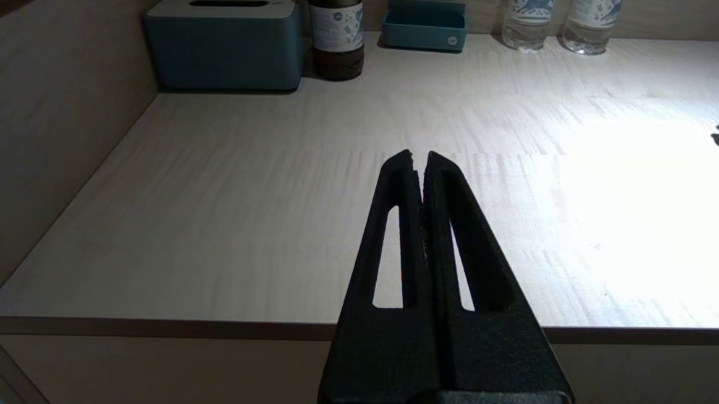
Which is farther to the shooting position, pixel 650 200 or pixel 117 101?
pixel 117 101

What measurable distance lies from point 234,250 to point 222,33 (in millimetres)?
269

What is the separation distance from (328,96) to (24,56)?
0.970 feet

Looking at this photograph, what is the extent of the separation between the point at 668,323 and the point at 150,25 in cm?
55.0

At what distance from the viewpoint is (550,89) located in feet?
1.867

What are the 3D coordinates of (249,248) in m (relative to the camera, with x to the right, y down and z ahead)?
(-0.084, 0.035, 0.366)

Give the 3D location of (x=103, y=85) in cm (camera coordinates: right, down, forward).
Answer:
(-24.2, -11.1, 44.7)

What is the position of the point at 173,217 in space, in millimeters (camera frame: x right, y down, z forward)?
(-153, 13, 393)

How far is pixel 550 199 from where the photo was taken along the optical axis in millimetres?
407

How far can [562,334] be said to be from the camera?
1.032 ft

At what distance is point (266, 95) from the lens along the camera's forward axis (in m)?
0.554

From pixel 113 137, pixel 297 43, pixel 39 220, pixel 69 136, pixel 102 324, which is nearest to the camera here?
pixel 102 324

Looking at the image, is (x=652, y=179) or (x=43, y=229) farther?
(x=652, y=179)

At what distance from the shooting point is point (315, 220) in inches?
15.32

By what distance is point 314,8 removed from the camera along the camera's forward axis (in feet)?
1.744

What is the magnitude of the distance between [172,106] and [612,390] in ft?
1.685

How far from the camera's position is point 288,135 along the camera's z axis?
486mm

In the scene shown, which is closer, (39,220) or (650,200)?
(39,220)

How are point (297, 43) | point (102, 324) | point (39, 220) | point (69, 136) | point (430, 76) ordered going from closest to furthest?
point (102, 324) → point (39, 220) → point (69, 136) → point (297, 43) → point (430, 76)

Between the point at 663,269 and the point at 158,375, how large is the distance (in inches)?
15.20

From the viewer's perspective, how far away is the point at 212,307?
324 millimetres

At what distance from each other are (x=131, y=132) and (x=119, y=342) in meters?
0.248

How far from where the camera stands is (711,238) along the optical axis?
0.370 m
